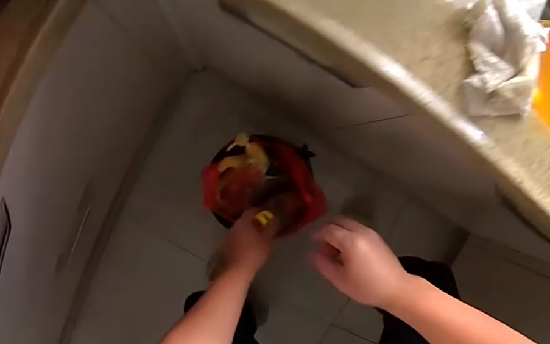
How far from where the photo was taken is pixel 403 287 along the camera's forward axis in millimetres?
388

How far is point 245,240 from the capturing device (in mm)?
594

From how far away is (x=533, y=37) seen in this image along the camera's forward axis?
0.300m

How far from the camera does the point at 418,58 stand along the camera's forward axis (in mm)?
336

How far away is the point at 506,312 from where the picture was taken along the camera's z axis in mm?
745

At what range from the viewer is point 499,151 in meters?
0.343

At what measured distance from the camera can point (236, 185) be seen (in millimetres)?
811

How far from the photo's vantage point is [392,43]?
0.333 meters
